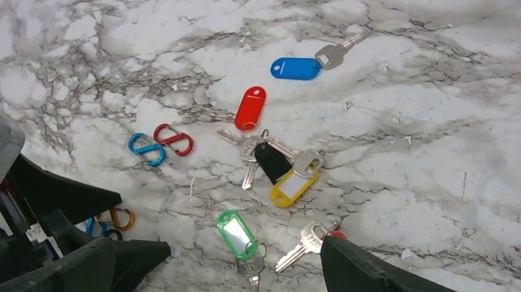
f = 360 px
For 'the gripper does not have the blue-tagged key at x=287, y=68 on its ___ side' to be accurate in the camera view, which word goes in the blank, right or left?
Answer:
left
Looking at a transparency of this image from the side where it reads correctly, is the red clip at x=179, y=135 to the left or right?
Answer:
left
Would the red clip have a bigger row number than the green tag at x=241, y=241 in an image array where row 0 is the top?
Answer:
no
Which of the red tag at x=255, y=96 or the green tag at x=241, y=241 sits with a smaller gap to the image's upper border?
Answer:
the red tag
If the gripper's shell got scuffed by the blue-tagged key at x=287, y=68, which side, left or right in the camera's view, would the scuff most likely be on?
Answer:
right
